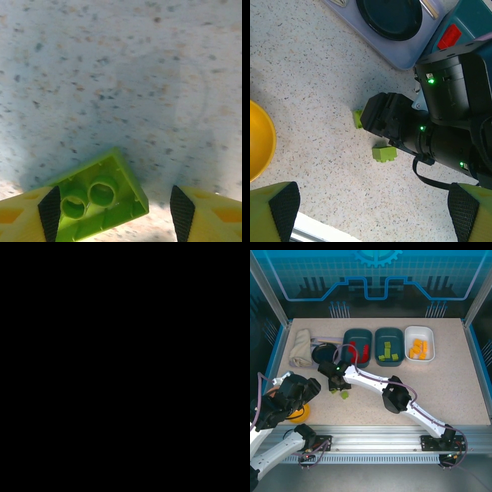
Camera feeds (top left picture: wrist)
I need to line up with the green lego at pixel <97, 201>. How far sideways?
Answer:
About 9 millimeters to the left.
